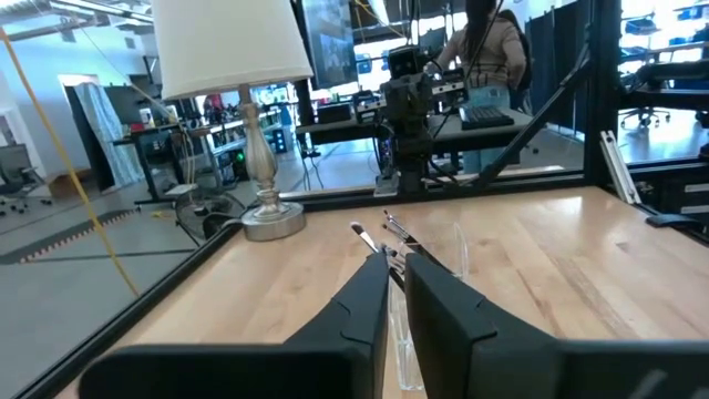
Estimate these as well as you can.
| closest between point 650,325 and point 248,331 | point 650,325 |
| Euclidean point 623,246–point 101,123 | 608.7 cm |
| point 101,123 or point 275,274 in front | point 275,274 |
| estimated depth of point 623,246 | 48.2 cm |
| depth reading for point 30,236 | 390.6 cm |
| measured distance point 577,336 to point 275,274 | 39.8 cm |
